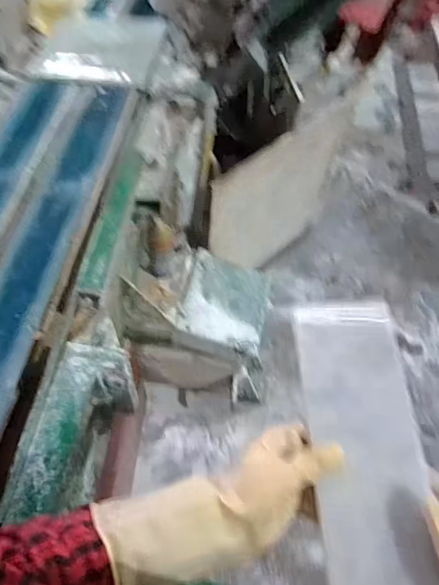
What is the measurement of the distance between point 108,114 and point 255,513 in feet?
2.847

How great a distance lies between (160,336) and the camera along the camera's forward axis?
1.125 m

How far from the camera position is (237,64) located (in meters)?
1.272

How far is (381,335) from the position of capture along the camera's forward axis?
480mm

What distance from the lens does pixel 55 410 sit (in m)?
0.646

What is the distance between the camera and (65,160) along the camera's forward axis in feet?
2.986

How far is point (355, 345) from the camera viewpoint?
483 mm

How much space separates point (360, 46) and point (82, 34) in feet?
4.733

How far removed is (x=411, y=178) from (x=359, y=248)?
1.481 feet

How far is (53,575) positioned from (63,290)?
0.499 meters

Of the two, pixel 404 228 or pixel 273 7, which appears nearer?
pixel 273 7

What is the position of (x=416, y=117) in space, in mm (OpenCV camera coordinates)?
(854, -773, 2077)

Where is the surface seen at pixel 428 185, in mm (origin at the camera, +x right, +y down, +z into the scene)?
(817, -427, 1884)

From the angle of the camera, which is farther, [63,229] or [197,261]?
[197,261]

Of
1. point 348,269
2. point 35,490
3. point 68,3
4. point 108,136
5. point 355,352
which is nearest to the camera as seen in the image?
point 355,352

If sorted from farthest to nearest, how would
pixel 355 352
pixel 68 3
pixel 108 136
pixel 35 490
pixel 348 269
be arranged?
pixel 348 269, pixel 68 3, pixel 108 136, pixel 35 490, pixel 355 352

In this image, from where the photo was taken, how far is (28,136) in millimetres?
933

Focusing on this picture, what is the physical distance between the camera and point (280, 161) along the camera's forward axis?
1212mm

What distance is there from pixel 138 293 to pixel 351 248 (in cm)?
96.8

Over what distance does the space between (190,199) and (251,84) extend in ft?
1.267

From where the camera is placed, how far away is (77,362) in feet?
2.267

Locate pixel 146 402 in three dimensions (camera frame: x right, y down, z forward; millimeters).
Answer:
(-219, 324, 1315)
